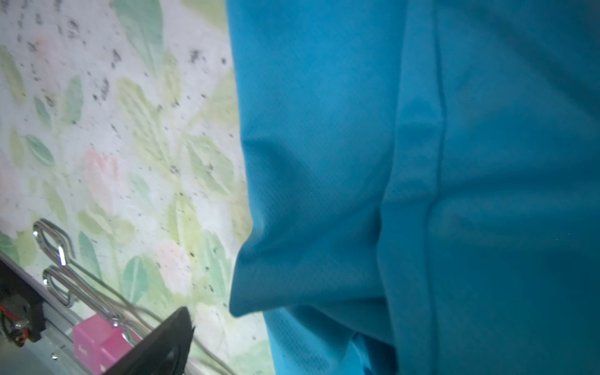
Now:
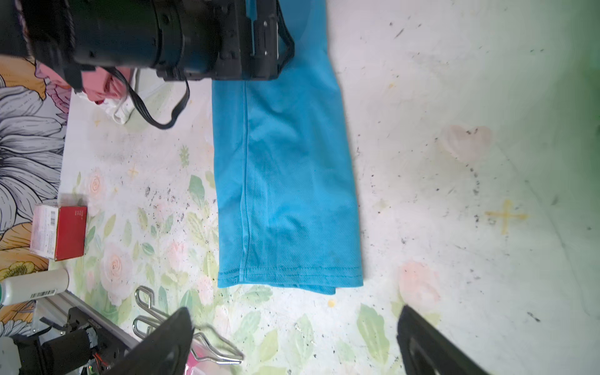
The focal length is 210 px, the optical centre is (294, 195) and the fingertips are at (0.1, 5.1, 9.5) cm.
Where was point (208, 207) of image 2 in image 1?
[176, 75]
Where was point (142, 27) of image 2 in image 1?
out of view
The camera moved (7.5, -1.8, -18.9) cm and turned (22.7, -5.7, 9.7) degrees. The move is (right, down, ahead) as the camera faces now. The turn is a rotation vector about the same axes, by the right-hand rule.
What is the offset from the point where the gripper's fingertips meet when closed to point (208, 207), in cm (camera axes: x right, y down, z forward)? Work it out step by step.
Same point in image 1: (176, 75)
Lens distortion: small, but non-square pixels can throw off triangulation
Estimated depth ≈ 31.7 cm
Right of the camera = (x - centre x) * depth / focal length = (208 - 294) * 31.7 / 210 = -13.0 cm
Down from the camera = (y - centre y) * depth / focal length = (207 - 195) * 31.7 / 210 = 1.8 cm
From the fingertips = (right, down, depth) - fingertips = (-13.0, 1.8, 31.7) - (0.1, 5.1, 9.5) = (-13.1, -3.3, 22.2) cm
Would the fingertips close on that exact spot? no
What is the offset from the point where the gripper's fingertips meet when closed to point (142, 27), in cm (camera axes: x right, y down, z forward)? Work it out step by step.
Same point in image 1: out of view, so can't triangulate
Estimated depth ≈ 14.2 cm
Right of the camera ≈ -10.3 cm
Down from the camera ≈ -10.6 cm
From the fingertips = (right, down, depth) - fingertips = (-10.3, -10.6, 14.2) - (0.1, 5.1, 9.5) = (-10.4, -15.7, 4.7) cm
Would the fingertips close on that exact spot? no
